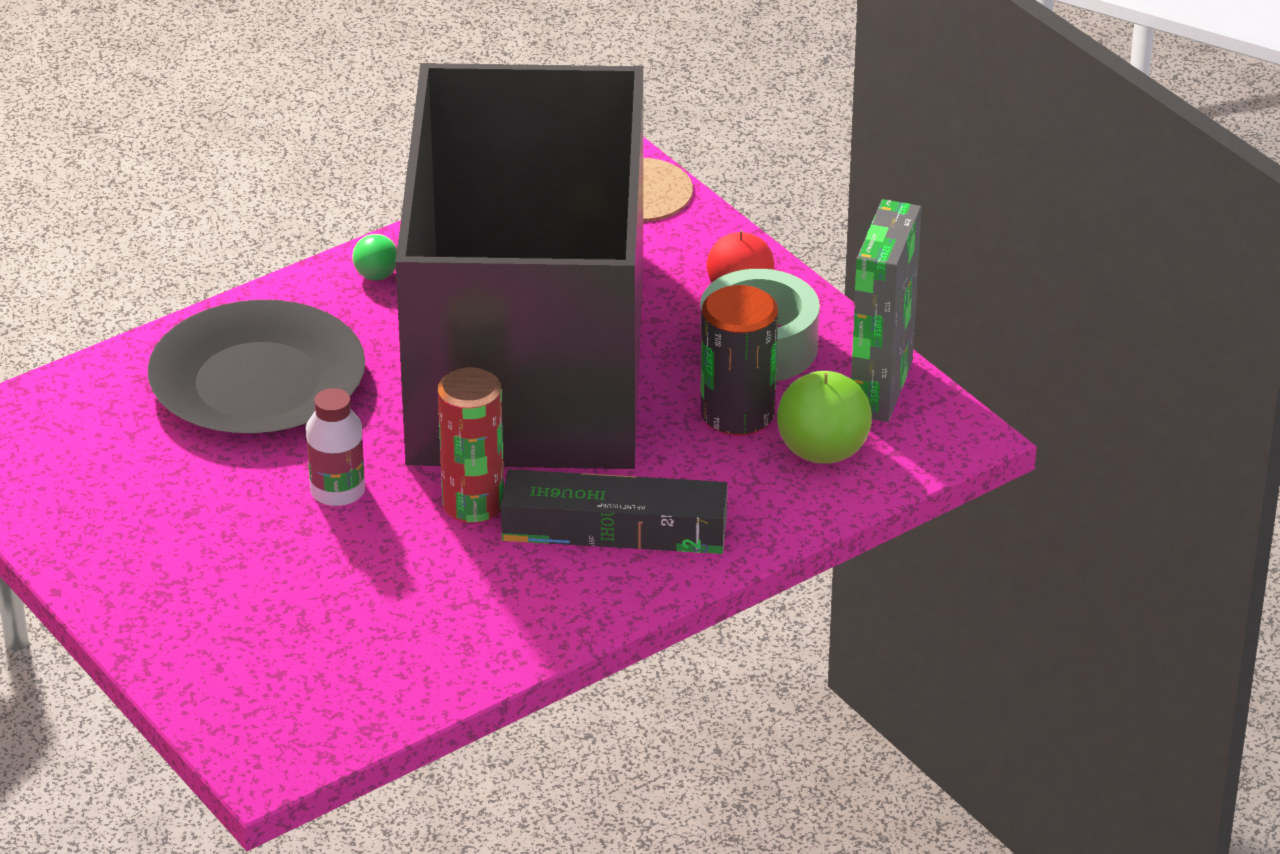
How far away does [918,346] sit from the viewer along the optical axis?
399.8 centimetres

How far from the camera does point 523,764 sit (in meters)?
4.337

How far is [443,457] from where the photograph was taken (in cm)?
322.9

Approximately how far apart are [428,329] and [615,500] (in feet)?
0.703

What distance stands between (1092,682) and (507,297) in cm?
102.5

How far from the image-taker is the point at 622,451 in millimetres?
3307

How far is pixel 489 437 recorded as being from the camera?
3.205 m

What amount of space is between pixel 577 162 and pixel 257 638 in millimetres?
587

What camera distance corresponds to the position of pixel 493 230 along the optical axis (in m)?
3.523

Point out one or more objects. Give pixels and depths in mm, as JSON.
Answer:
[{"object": "box", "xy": [614, 511], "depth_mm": 3213}]

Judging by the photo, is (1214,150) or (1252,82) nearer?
(1214,150)

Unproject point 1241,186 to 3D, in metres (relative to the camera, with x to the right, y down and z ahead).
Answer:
(0.543, -0.217, 3.444)

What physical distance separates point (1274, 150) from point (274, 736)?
2.600m

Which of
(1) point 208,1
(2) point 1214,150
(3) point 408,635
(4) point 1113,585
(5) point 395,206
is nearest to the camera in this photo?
(3) point 408,635

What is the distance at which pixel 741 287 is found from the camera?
10.896 feet

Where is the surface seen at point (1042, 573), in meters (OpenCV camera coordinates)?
(0.418, 0.152, 3.963)

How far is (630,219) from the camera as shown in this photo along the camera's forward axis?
127.26 inches

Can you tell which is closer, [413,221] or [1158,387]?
[413,221]
